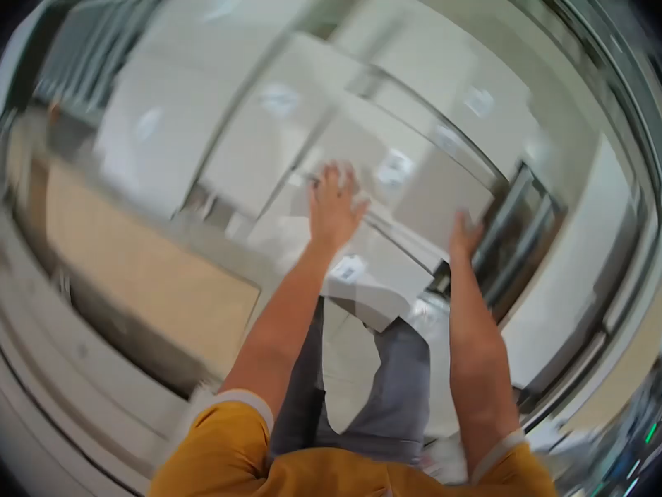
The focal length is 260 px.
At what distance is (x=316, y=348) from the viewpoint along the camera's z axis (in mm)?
550

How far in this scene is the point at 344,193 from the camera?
1.736 ft

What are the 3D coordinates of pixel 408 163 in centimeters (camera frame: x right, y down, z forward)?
(17.7, -19.4, 54.3)

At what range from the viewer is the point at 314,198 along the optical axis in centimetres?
54.1

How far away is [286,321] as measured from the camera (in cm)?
36.8

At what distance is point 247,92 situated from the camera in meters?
0.478

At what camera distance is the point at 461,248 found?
48.9 cm

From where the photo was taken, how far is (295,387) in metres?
0.435

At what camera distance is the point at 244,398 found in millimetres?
234

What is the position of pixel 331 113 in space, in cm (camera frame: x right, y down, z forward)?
(0.1, -30.2, 51.5)

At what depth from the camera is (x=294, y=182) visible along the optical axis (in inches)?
22.04

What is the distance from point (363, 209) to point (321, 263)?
0.502 ft

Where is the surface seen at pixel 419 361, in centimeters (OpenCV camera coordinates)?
(21.8, 27.8, 55.7)

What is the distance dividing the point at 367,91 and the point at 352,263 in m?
0.418
